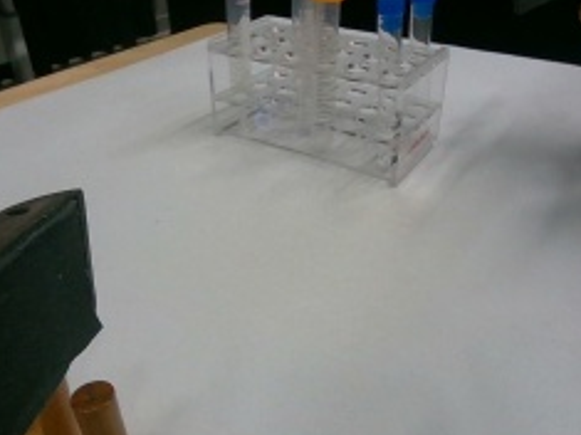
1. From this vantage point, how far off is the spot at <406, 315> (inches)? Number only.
10.0
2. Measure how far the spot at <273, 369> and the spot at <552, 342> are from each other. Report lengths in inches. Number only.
4.9
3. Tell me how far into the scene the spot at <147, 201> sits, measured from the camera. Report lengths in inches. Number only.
13.5
